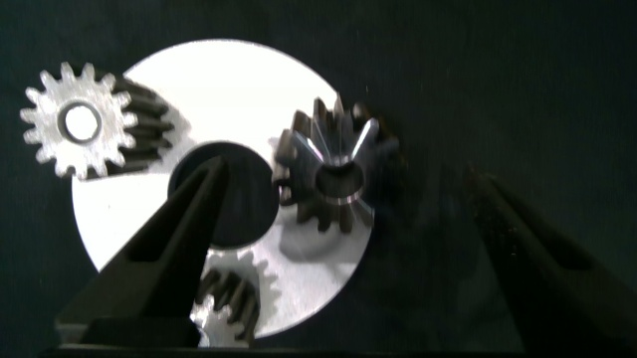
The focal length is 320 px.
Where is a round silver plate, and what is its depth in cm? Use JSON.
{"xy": [235, 86], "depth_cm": 14.2}
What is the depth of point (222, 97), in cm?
14.3
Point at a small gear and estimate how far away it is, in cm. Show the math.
Pixel: (109, 107)
Opposite edges: (86, 64), (106, 175)
Size in pixels = √((106 - 86)² + (175 - 64)²) = 113 px
Real size ≈ 4.0 cm
Distance = focal length × real size / size in pixels = 320 × 4.0 / 113 = 11.3 cm
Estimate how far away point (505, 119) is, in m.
0.152
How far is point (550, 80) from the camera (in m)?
0.151
